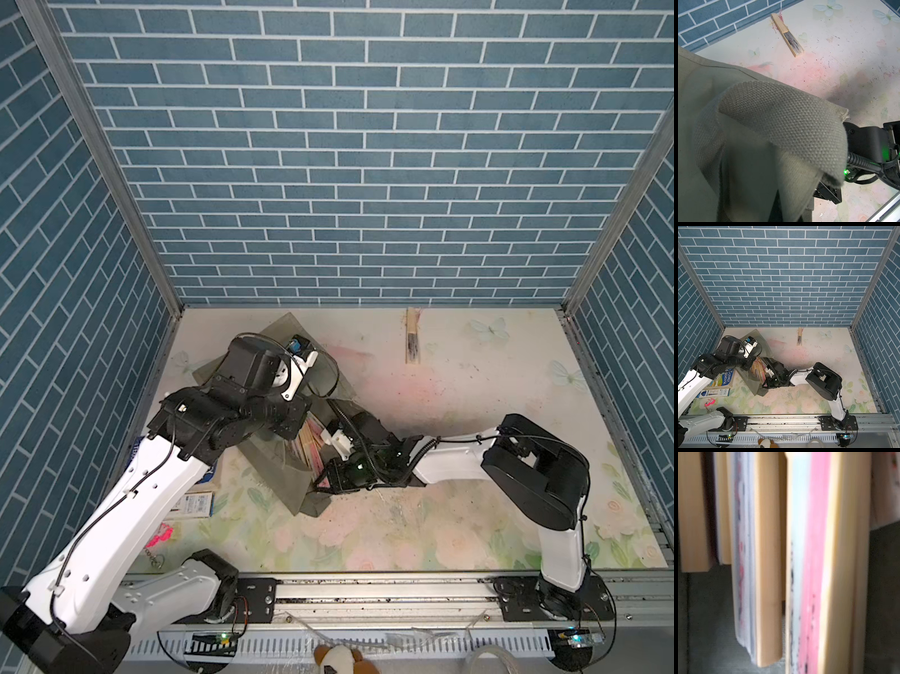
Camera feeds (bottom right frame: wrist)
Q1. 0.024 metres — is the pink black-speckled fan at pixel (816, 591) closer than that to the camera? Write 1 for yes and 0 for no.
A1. 0

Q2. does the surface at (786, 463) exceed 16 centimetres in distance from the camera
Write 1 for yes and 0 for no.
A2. 0

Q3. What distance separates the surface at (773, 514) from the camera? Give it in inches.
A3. Approximately 2.9 inches

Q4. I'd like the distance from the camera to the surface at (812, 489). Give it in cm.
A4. Approximately 6.1 centimetres

